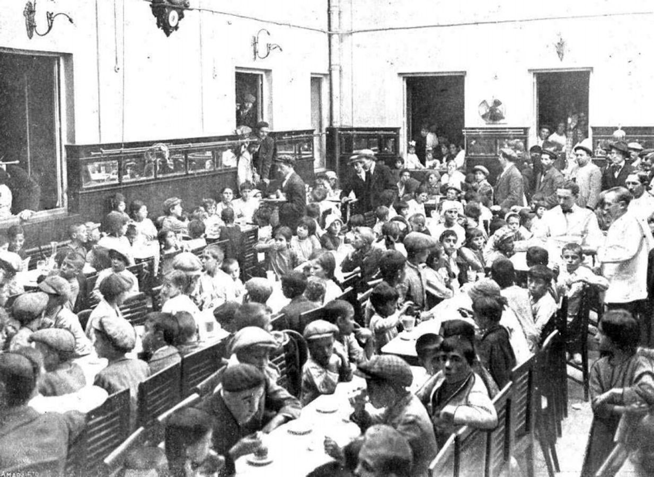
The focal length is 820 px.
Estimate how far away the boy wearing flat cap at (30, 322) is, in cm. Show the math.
Endpoints: (31, 291), (17, 349)
Real span: about 37.4 cm
Span in the image = sqrt((31 - 17)^2 + (349 - 291)^2) = 60 px
Distance from the camera = focal length * real span / span in the image = 820 * 37.4 / 60 = 511.1 cm
